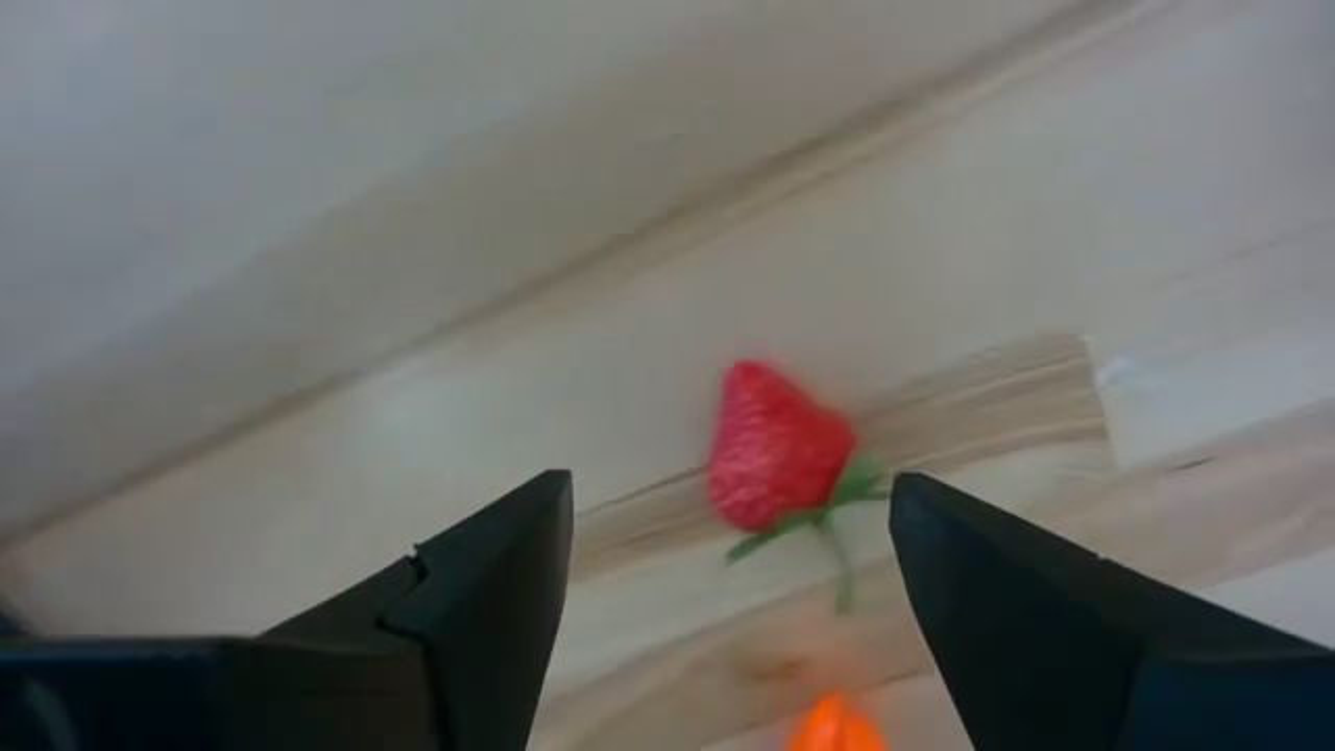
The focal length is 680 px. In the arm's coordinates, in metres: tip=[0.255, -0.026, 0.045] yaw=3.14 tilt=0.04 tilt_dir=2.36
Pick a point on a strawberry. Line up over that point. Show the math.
Strawberry: at (785, 470)
Where the gripper would land: (708, 368)
Error right in the image ≈ 0.017 m
Error up in the image ≈ -0.020 m
Image right, in the arm's axes = (cos(yaw), sin(yaw)) = (cos(3.14), sin(3.14)) = (-1.000, 0.002)
Image up, in the arm's axes = (-sin(yaw), cos(yaw)) = (-0.002, -1.000)
Move = error right × image right + error up × image up = 0.017 × (-1.000, 0.002) + (-0.020) × (-0.002, -1.000) = (-0.017, 0.020) m
New position = tip + move = (0.255, -0.026) + (-0.017, 0.020) = (0.238, -0.006) m
Length of the move = √((-0.017)² + 0.020²) = 0.026 m
Lined up already (within 0.02 m)? 0.026 ≥ 0.02, so no
